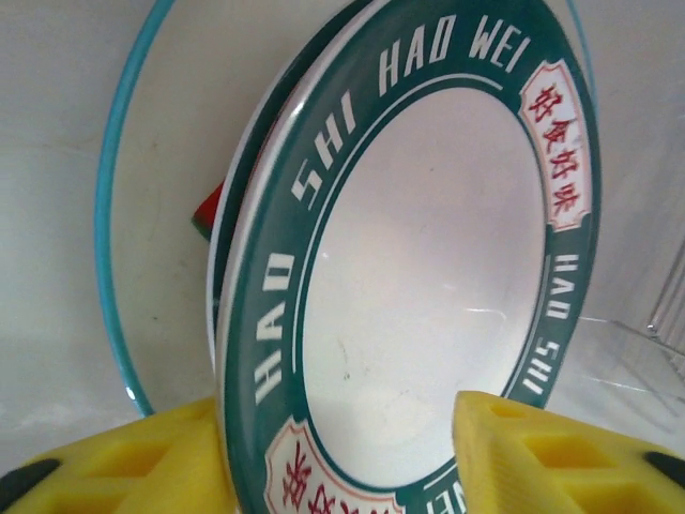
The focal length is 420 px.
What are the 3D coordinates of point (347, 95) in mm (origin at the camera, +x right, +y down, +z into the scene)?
(1, -33, 86)

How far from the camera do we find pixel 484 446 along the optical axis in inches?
2.98

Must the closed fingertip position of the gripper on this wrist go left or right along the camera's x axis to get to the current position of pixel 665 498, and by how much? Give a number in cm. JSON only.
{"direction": "right", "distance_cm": 4.0}

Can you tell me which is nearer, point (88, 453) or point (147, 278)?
point (88, 453)

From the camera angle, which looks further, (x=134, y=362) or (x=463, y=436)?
(x=134, y=362)

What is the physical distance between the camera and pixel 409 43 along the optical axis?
0.325 feet

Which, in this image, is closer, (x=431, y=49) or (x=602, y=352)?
(x=431, y=49)

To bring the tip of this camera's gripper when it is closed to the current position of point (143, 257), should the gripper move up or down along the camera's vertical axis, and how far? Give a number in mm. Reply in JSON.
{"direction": "up", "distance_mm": 35}

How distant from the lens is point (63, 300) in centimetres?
10.0

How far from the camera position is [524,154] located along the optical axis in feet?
0.55

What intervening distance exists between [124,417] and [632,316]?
33.6cm

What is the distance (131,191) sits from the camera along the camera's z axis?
10.3cm

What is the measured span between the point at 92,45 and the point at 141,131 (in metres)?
0.02

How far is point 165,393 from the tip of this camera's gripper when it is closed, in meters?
0.06

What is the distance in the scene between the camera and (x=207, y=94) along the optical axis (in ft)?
0.36

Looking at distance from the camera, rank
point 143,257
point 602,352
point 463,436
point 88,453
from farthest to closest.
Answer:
point 602,352
point 143,257
point 463,436
point 88,453

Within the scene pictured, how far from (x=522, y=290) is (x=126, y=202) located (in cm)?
15.9

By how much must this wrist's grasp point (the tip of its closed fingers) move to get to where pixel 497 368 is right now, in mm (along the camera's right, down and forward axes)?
(66, 14, 89)

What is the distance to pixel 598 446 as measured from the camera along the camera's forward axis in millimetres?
67

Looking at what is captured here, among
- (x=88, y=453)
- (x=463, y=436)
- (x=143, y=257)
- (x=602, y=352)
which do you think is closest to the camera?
(x=88, y=453)

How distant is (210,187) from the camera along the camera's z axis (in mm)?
114

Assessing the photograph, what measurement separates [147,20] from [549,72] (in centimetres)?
13.0

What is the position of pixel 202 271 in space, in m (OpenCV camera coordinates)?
(-0.039, 0.004, 0.117)

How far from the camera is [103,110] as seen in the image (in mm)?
97

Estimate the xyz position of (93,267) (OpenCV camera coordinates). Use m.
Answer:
(-0.061, 0.003, 0.102)

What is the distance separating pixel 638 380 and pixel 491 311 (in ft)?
0.86

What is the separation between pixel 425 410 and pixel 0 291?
0.14m
